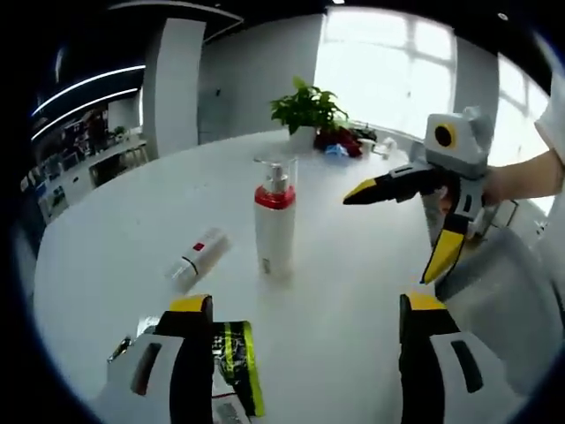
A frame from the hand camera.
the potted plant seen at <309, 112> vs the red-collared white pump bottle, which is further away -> the potted plant
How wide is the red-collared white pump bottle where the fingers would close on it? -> 4.3 centimetres
